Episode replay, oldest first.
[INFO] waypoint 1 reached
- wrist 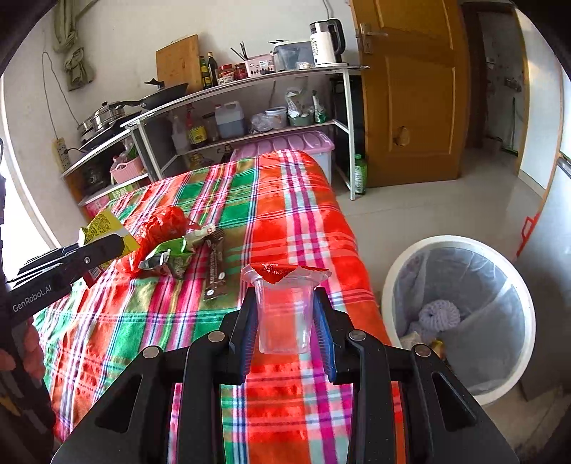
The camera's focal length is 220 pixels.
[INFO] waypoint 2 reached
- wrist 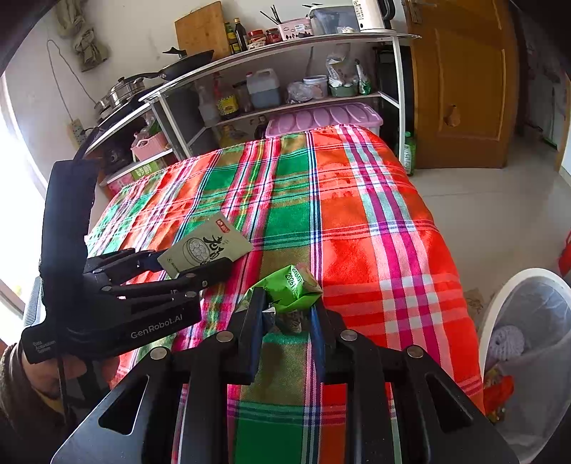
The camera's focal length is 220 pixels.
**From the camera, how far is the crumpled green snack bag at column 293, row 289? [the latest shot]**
around 10.8 cm

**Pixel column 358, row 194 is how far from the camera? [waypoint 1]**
around 118.5 cm

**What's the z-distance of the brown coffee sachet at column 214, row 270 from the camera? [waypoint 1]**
around 21.5 cm

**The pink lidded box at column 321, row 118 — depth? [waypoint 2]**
around 89.1 cm

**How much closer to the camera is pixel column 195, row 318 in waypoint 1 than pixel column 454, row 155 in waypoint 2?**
67.6 cm

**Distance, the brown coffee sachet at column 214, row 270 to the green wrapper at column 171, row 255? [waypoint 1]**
around 4.7 cm

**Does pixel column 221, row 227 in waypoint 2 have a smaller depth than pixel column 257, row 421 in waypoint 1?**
no

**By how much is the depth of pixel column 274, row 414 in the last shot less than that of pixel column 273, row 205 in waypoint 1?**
19.9 cm

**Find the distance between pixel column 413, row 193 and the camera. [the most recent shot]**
around 19.5 cm

